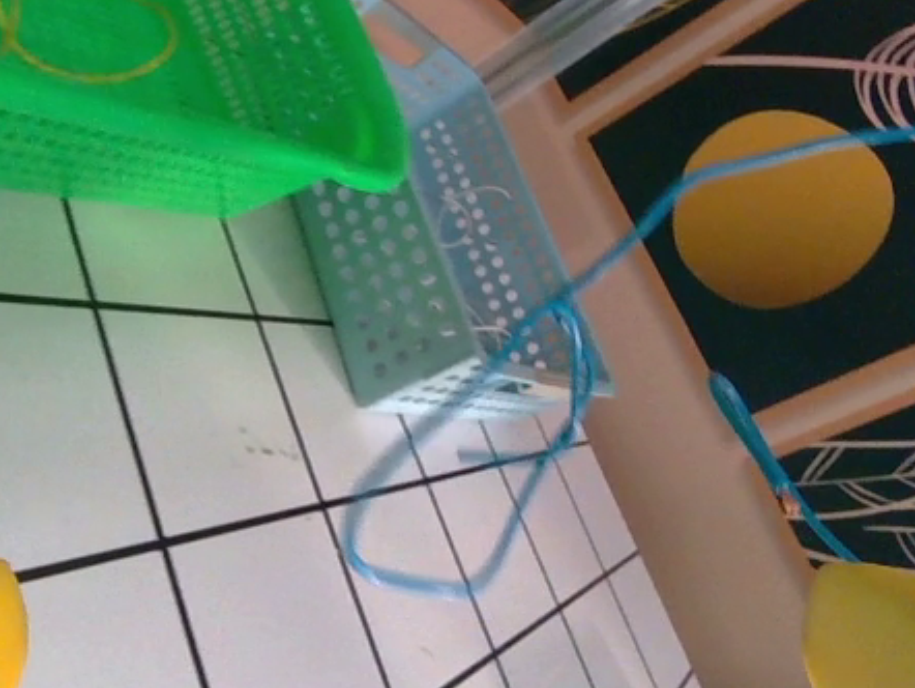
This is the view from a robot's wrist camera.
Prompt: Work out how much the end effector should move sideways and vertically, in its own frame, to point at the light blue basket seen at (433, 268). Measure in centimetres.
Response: Right by 1 centimetre, down by 10 centimetres.

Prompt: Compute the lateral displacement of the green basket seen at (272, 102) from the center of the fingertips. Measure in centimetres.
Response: Left by 7 centimetres.

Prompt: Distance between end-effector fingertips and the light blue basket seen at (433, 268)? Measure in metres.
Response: 0.34 metres.

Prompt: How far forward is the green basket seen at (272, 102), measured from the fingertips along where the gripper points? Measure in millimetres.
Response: 384 millimetres.

